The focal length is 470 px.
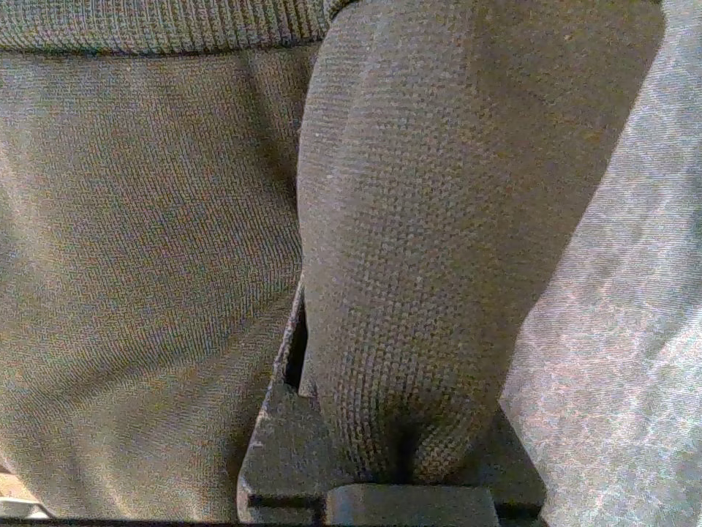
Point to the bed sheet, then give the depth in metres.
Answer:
(670, 292), 0.111 metres

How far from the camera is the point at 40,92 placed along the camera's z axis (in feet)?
0.390

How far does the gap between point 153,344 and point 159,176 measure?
49mm

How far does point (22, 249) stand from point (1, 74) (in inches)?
1.94

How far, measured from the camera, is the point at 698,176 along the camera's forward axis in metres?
0.102

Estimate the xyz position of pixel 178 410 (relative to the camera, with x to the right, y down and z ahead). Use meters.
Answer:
(-0.052, 0.044, 0.137)

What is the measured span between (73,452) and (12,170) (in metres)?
0.092

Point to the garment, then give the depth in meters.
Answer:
(92,219), 0.123 meters

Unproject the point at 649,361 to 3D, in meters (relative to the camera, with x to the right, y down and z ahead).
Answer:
(0.073, 0.024, 0.118)

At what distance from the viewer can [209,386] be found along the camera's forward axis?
0.134 metres

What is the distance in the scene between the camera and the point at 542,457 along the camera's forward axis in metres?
0.138

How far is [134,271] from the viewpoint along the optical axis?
0.127 meters

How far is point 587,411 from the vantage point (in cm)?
12.9

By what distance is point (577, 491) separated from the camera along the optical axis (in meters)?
0.136

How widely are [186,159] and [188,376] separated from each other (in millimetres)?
63

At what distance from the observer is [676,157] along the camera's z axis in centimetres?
10.3
